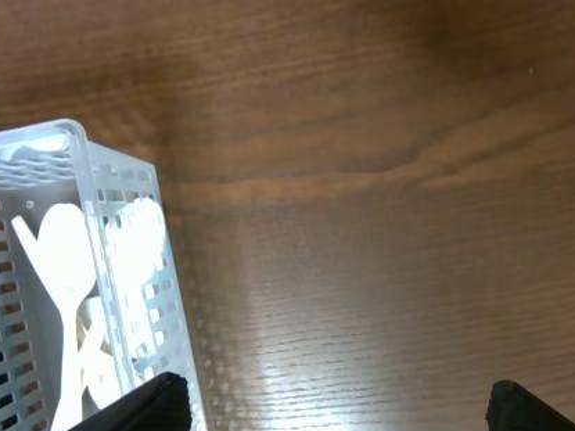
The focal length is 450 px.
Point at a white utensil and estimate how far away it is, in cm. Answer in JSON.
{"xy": [60, 257], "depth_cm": 27.7}
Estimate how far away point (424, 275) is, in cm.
28.0
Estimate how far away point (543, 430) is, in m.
0.072
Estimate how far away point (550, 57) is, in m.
0.263
